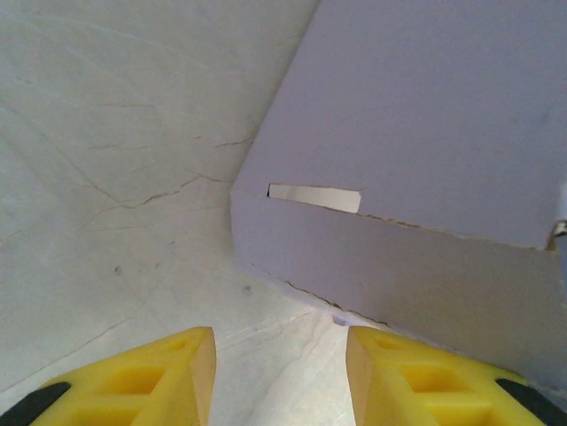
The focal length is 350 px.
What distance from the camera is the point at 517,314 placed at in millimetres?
65

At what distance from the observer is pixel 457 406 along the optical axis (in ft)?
0.189

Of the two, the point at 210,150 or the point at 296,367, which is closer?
the point at 210,150

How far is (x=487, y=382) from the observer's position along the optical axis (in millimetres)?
63

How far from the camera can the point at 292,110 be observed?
14.8 centimetres

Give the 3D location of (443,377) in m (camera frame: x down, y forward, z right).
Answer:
(0.033, 0.070, 0.033)

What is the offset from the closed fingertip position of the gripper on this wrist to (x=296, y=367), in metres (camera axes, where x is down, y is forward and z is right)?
(0.050, 0.099, 0.009)

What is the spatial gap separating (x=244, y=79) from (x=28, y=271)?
0.407 feet

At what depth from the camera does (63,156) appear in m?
0.140

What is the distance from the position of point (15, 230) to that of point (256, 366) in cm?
12.6

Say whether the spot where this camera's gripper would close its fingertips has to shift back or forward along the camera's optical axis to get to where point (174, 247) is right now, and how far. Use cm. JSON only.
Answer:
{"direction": "forward", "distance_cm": 6.7}

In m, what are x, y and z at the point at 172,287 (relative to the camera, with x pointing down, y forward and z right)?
(0.034, 0.161, -0.049)

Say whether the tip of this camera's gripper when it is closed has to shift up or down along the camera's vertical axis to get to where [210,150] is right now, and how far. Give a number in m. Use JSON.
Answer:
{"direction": "up", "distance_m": 0.065}

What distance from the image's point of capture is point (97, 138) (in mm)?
144

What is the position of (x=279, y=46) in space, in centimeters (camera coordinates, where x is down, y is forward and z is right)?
(-8.2, 17.0, 0.1)

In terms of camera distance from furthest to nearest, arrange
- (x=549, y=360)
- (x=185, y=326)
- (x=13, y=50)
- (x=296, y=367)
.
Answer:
(x=296, y=367) > (x=185, y=326) > (x=13, y=50) > (x=549, y=360)

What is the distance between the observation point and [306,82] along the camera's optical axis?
0.148 m

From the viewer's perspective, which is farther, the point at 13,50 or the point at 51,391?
the point at 13,50

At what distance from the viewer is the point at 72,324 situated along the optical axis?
14.7 cm

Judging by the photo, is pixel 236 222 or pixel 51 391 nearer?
pixel 51 391

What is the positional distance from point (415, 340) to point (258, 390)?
12.6 cm

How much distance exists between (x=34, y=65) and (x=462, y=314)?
0.166 meters

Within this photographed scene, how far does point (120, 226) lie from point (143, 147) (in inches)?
1.40

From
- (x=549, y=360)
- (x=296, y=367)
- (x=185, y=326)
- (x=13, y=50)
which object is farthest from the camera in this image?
(x=296, y=367)

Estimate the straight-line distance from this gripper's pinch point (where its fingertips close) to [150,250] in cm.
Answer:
8.8

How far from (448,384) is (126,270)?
0.433 feet

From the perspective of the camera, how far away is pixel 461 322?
7.4 centimetres
